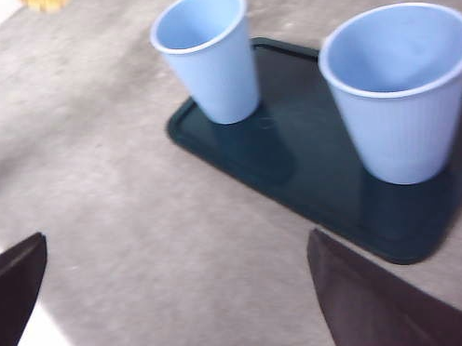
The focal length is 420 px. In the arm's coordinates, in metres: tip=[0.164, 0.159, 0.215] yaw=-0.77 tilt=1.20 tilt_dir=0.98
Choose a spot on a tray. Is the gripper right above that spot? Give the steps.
Tray: at (281, 167)
Spot straight below the gripper: below the image
Error right in the image ~ 0.015 m
Error up in the image ~ 0.174 m
Image right, in the arm's axes = (cos(yaw), sin(yaw)) = (cos(-0.77), sin(-0.77)) = (0.718, -0.696)
Image up, in the arm's axes = (-sin(yaw), cos(yaw)) = (0.696, 0.718)
Move = error right * image right + error up * image up = 0.015 * (0.718, -0.696) + 0.174 * (0.696, 0.718) = (0.132, 0.114) m
New position = tip + move = (0.164, 0.159) + (0.132, 0.114) = (0.296, 0.273) m
Distance to move = sqrt(0.132**2 + 0.114**2) = 0.174 m
Lined up (within 0.02 m)? 0.174 >= 0.02, so no
